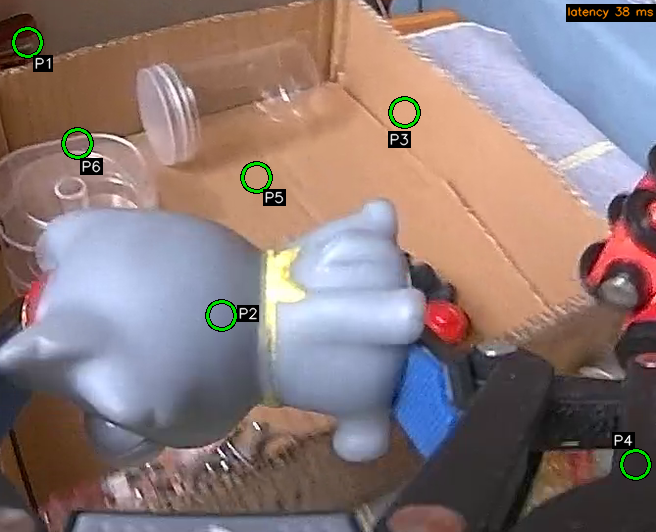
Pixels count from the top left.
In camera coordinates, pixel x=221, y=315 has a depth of 11.9 centimeters.
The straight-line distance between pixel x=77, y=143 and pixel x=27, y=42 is 78.9 centimeters.
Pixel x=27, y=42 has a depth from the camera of 99.0 centimeters.
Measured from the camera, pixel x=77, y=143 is 32.7 centimeters away.
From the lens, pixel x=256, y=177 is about 38.4 centimeters away.
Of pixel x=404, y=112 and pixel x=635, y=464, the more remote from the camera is pixel x=404, y=112.
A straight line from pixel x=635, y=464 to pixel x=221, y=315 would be 7.0 centimeters long.
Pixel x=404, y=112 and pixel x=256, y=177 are 9.0 centimeters apart.
